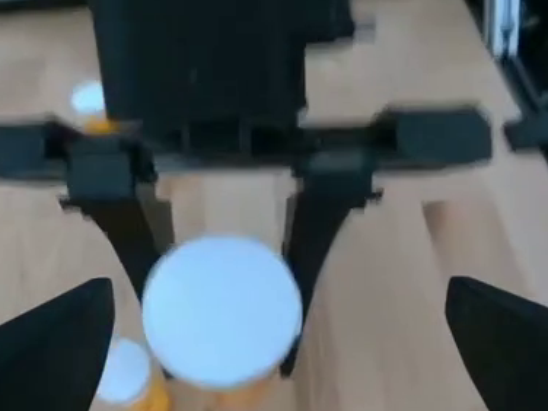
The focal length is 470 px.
[request] Range to pixel [360, 6]?
[reply] 42.7 cm.
[request] Estimate, in the real 3D scene, the distance from pixel [478, 293] to pixel [187, 225].
[reply] 22.8 cm.
[request] Depth-wise, how much farther is pixel [28, 64] than pixel [478, 293]?
[reply] 29.6 cm.
[request] how far is pixel [245, 185] from pixel [360, 6] in real life
[reply] 21.7 cm.
[request] Depth to pixel [245, 185], please.
[reply] 32.0 cm.
[request] How much distance separates the camera from pixel [238, 286]?
[reply] 13.6 cm.
[request] Please give distance of pixel [238, 286] from pixel [28, 64].
[reply] 35.7 cm.
